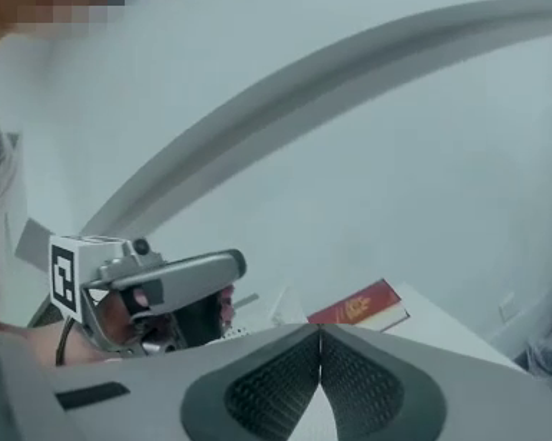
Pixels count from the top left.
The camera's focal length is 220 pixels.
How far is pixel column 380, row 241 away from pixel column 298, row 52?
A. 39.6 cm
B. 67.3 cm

B

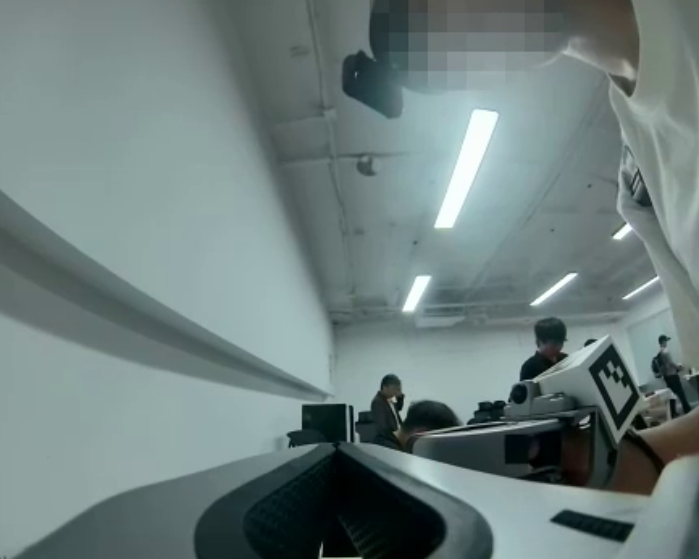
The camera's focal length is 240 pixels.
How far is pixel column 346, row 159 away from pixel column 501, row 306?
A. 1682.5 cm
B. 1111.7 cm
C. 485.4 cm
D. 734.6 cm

C

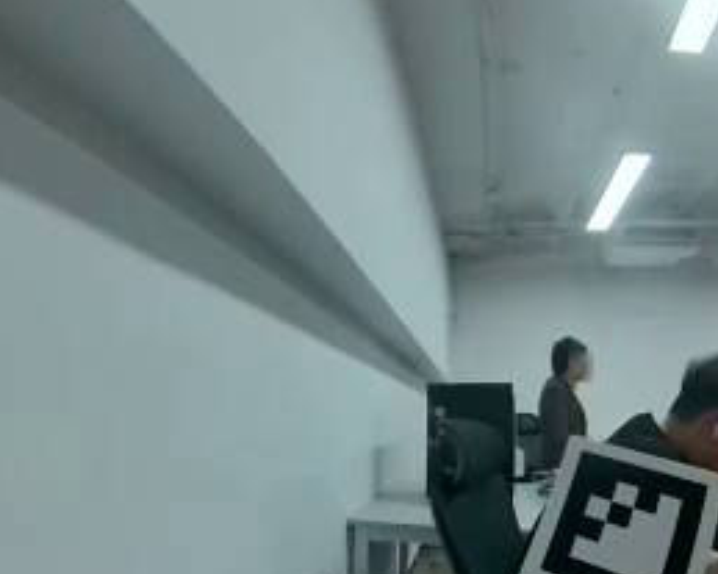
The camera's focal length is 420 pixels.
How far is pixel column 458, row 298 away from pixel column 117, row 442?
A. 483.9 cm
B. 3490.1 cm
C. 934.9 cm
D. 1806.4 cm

A

